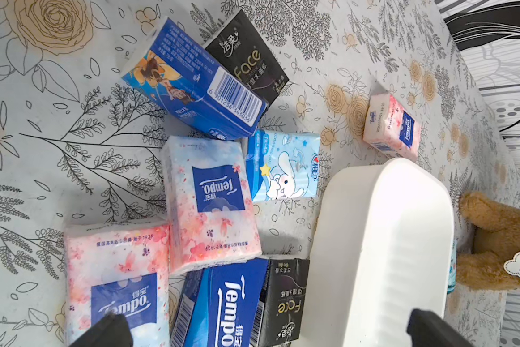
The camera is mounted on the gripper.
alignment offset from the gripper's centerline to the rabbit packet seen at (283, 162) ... 16mm right / 22mm down.
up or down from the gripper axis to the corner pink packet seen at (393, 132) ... Down.
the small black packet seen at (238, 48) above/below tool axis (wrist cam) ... 54mm up.
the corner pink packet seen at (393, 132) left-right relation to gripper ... Right.
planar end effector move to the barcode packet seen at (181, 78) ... 43mm left / 49mm up.
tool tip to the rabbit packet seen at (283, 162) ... 145mm.
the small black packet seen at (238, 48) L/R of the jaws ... Left.
